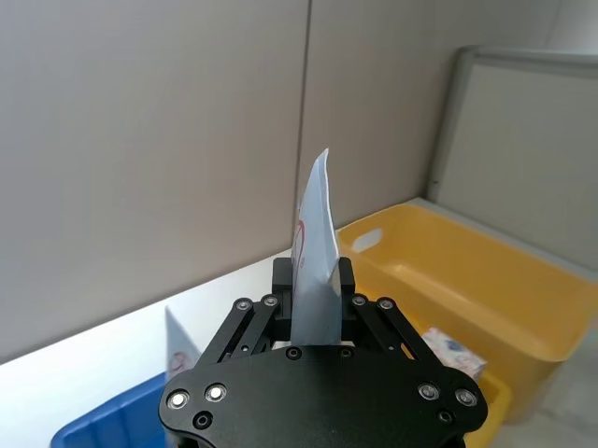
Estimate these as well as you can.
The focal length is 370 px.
**Report the depth value at the surface at column 510, row 254. Answer in inches. Return JSON.**
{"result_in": 20.5}

**Is the surface at column 521, row 148 out past 40 inches from the camera? Return JSON.**
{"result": false}

**Can you estimate how far the surface at column 73, row 210 is from the surface at column 532, row 185 in inches? Return JSON.**
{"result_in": 30.6}

**How long would a straight line from the surface at column 184, row 86 to the surface at column 510, row 254 be in inches? Return JSON.**
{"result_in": 19.0}

**how far apart the surface at column 571, row 295 and the surface at column 521, row 148
Answer in inches. Return JSON.**
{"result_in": 13.9}

**I want to know how far the surface at column 532, row 185 is from the camera. Answer in inches. Return JSON.**
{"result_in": 28.4}

